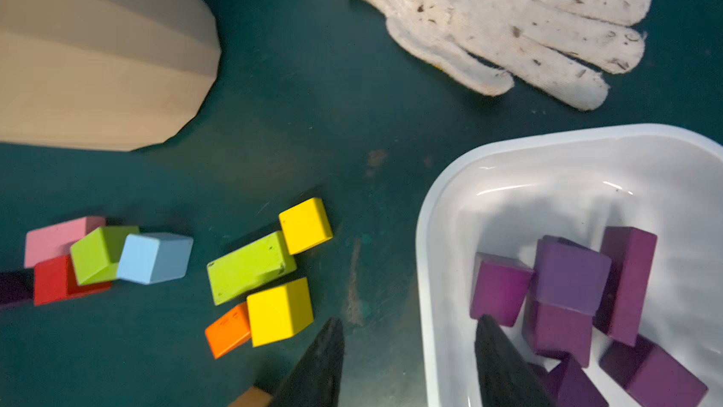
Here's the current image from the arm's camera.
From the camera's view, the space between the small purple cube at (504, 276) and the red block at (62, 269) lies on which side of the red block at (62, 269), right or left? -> Right
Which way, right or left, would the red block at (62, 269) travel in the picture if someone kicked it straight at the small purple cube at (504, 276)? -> Right
